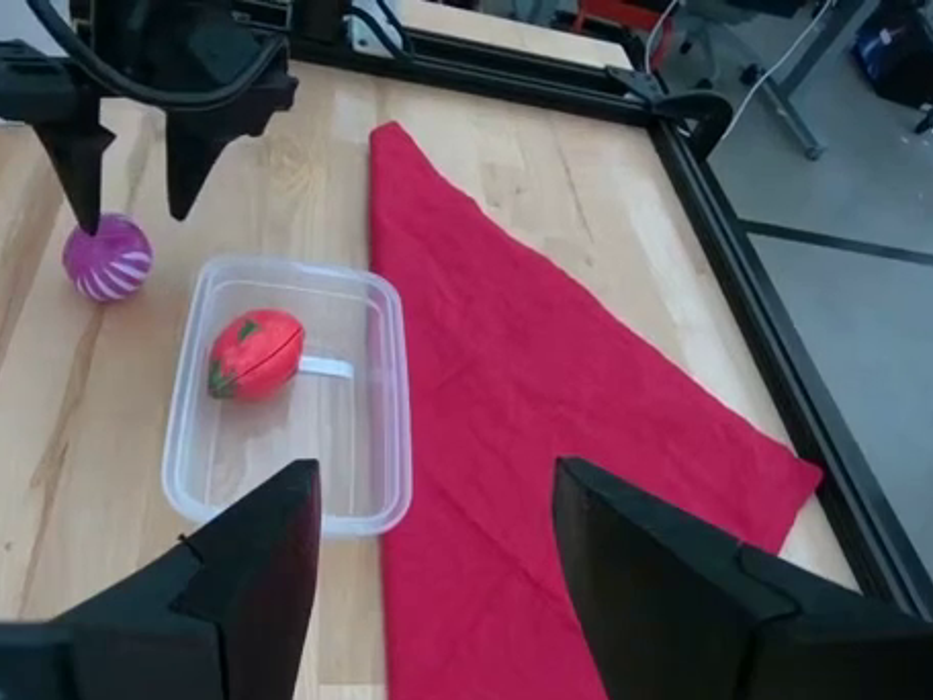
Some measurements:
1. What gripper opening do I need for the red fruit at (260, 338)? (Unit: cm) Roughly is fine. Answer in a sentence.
To fit around the red fruit at (260, 338), the fingers should spread 5 cm.
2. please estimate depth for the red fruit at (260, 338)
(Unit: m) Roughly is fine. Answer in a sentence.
In camera coordinates, the red fruit at (260, 338) has a depth of 0.37 m.
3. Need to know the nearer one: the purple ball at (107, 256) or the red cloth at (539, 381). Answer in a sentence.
The nearer to the camera, of the purple ball at (107, 256) and the red cloth at (539, 381), is the purple ball.
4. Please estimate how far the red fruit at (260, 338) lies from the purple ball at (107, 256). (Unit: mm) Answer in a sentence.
A string stretched from the red fruit at (260, 338) to the purple ball at (107, 256) would measure 112 mm.
